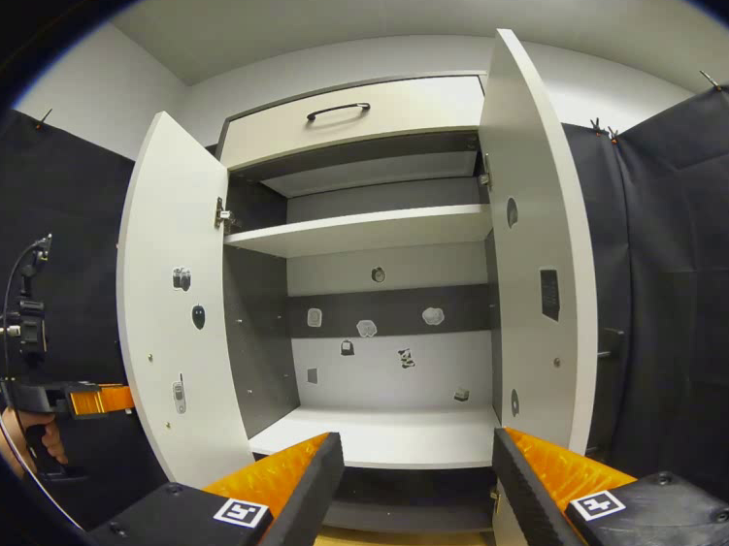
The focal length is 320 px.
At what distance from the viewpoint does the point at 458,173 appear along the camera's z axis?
0.616 metres

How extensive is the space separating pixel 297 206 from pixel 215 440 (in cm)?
61.1

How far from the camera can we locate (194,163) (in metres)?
0.421

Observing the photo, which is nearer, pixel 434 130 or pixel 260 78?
pixel 434 130

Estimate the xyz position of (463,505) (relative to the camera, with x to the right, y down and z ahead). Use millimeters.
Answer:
(173, 516, 422)

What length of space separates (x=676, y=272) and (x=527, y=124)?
0.826 m

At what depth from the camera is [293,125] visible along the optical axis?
478 mm

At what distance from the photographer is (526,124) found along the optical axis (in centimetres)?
19.4

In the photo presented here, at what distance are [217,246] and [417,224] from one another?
0.333m

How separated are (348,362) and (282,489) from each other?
2.114 feet

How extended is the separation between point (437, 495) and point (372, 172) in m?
0.775

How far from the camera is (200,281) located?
0.438 metres

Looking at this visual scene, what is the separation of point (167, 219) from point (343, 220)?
261 mm

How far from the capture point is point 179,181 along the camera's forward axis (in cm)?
39.1

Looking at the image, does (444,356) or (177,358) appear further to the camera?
(444,356)

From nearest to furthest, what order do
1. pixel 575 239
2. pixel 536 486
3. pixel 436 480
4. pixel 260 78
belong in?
pixel 536 486, pixel 575 239, pixel 436 480, pixel 260 78

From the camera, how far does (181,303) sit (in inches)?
15.40

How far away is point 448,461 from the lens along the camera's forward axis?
37.3 cm

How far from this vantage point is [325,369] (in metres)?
0.723

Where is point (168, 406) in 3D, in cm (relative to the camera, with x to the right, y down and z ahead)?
(-27.3, 19.1, 32.0)

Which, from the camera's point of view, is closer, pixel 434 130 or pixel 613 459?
pixel 434 130

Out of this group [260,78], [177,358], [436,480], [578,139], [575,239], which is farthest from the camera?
[260,78]

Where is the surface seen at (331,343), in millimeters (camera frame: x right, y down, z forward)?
(-82, 191, 726)
